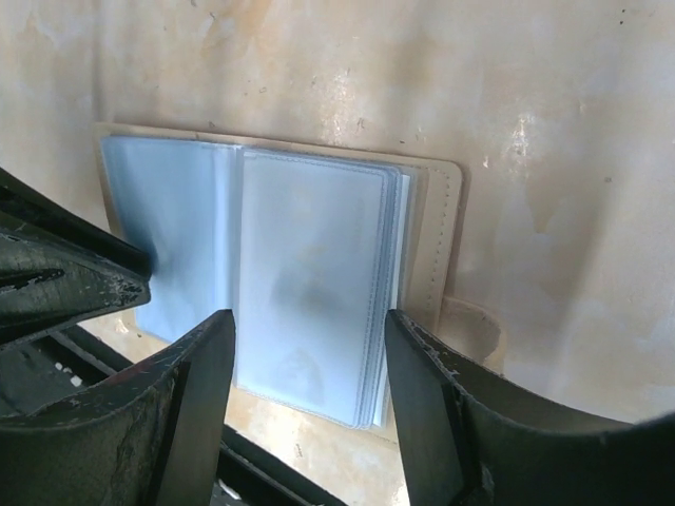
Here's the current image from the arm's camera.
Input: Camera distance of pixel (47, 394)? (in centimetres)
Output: about 29.5 centimeters
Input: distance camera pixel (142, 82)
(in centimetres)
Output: about 19.2 centimeters
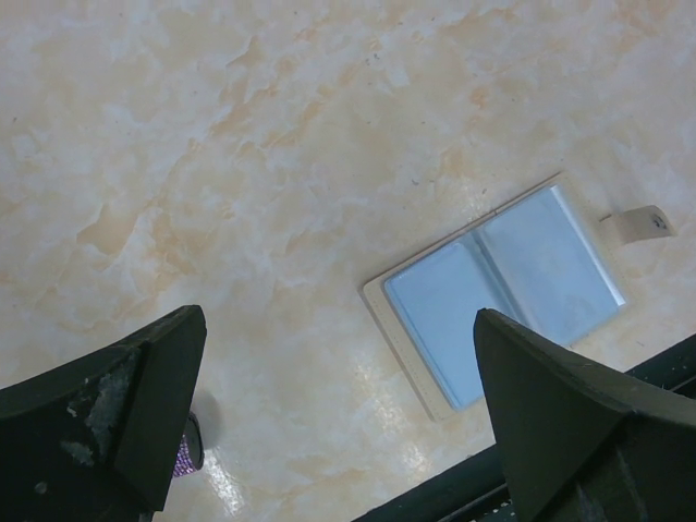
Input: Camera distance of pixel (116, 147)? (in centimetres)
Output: about 30.5 centimeters
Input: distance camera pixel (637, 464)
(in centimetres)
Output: about 6.8 centimeters
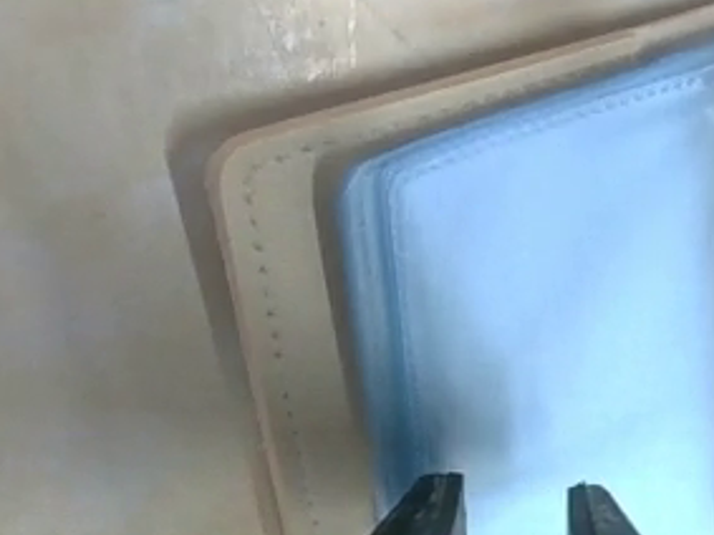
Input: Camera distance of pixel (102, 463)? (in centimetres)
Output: about 13.5 centimeters
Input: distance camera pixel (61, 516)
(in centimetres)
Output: about 13.5 centimeters
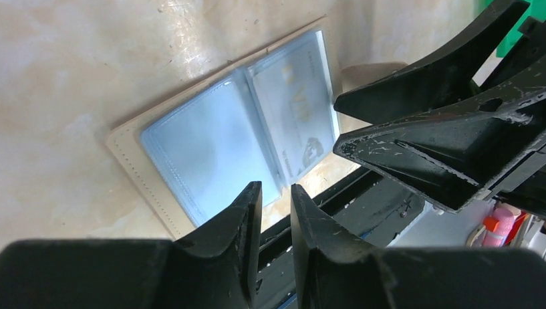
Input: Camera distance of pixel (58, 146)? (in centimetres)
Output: about 12.9 centimeters
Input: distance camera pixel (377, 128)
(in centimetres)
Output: about 16.3 centimeters
